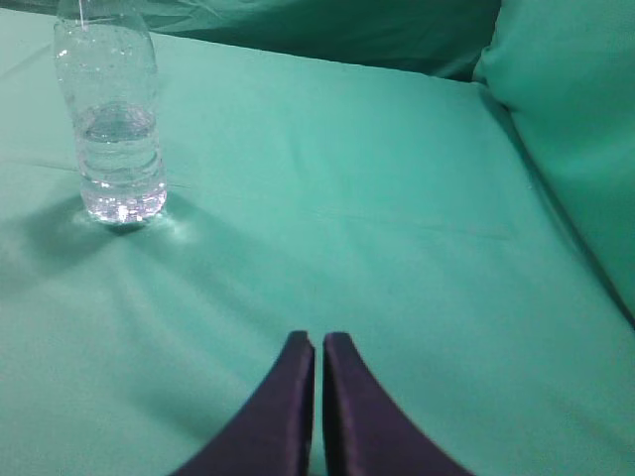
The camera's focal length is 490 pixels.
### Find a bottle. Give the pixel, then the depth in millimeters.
111,129, 308 millimeters

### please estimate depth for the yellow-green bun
I don't see the yellow-green bun anywhere in the frame.

